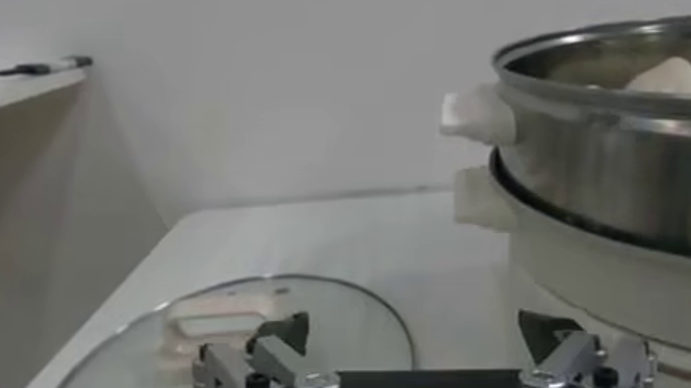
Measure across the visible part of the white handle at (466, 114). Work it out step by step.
True span ≈ 4.6 cm
Edge pixels: (441, 114), (513, 114)
Apparent span = 513 - 441 = 72 px
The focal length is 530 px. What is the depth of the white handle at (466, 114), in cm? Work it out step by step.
Depth = focal length × true span / apparent span = 530 × 4.6 / 72 = 33.9 cm
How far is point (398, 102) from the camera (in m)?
0.677
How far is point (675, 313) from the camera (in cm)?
25.6
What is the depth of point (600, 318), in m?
0.291
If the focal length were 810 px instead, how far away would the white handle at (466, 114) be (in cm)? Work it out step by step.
Depth = focal length × true span / apparent span = 810 × 4.6 / 72 = 51.7 cm
